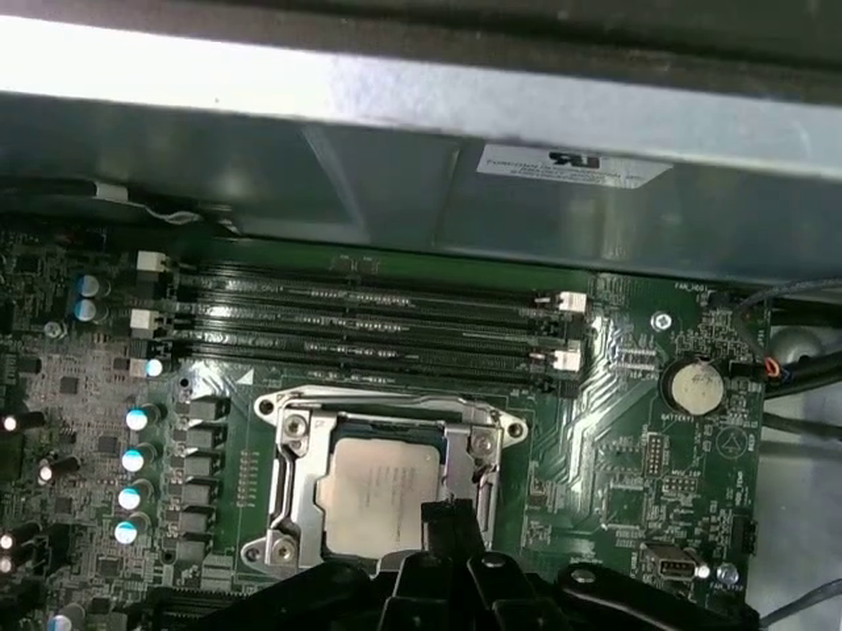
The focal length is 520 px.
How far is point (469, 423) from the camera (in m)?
0.193
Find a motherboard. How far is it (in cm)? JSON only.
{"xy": [238, 413], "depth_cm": 19.6}
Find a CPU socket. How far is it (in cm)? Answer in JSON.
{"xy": [363, 456], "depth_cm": 18.9}
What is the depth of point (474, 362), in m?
0.196
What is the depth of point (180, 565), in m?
0.195
